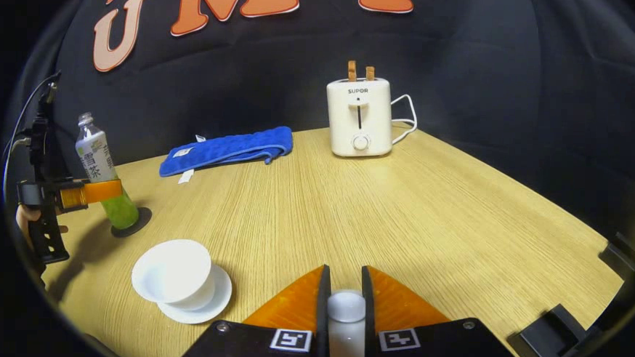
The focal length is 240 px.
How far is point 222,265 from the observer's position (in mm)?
248

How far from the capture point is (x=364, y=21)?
610 millimetres

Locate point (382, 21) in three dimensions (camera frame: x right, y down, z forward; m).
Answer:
(0.207, -0.607, 0.611)

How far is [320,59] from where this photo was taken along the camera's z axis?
0.678m

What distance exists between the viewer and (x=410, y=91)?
77.4 centimetres

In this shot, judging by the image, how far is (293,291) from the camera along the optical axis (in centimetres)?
11.7

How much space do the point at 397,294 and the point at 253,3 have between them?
33.70 inches

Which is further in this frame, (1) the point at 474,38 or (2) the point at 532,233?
(1) the point at 474,38

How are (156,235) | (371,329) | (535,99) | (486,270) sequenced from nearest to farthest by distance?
(371,329)
(486,270)
(156,235)
(535,99)

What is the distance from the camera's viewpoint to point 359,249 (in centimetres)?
25.9

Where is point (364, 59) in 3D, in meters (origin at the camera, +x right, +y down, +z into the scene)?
(0.151, -0.456, 0.695)

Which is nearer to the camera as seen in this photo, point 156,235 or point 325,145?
point 156,235

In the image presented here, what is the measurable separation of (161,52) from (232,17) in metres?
0.278

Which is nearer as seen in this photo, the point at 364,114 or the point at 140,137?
the point at 364,114

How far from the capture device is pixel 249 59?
2.123ft

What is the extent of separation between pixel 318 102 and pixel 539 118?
0.775m

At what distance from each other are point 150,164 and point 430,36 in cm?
114.3

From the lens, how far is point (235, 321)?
0.172 meters

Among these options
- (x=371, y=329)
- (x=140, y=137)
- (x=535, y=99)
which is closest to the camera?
(x=371, y=329)

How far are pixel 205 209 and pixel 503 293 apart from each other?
0.450 meters

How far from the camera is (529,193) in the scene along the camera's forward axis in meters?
0.281

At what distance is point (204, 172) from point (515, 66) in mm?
1030

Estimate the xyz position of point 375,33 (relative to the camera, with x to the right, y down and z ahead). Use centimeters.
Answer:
(18.3, -55.9, 63.8)
